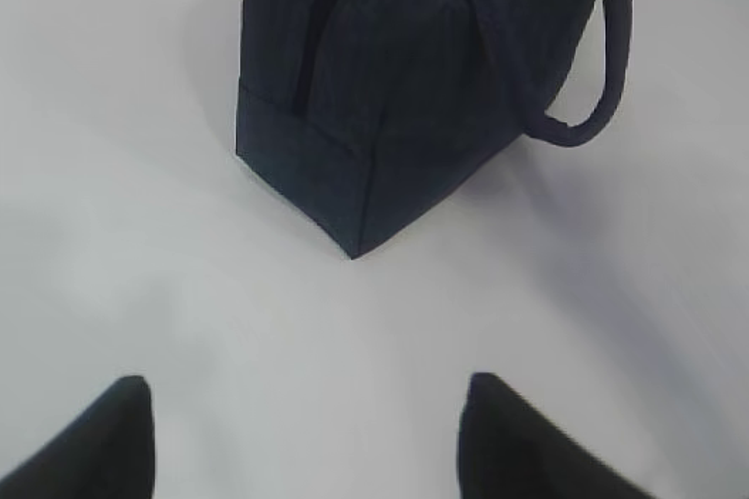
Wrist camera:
* **the bag handle at x=542, y=127 side relative to gripper (left/right):** right
* **distance camera to the bag handle at x=542, y=127 (mm):** 356
* **the zipper at x=309, y=70 lateral offset (mm):** right 4
* **TCP to the zipper at x=309, y=70 along tool axis (mm):** 268
